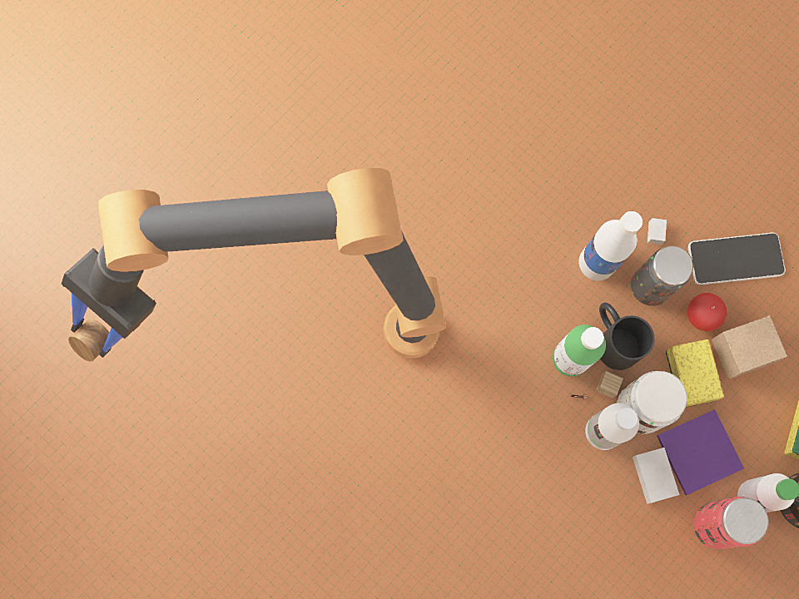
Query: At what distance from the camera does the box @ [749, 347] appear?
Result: 1.93 metres
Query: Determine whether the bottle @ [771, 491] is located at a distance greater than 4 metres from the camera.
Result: no
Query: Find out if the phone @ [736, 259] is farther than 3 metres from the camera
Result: no
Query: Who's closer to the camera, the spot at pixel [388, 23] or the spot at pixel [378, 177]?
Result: the spot at pixel [378, 177]
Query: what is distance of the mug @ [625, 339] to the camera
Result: 1.98 metres
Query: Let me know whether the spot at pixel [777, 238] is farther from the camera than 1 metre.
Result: yes
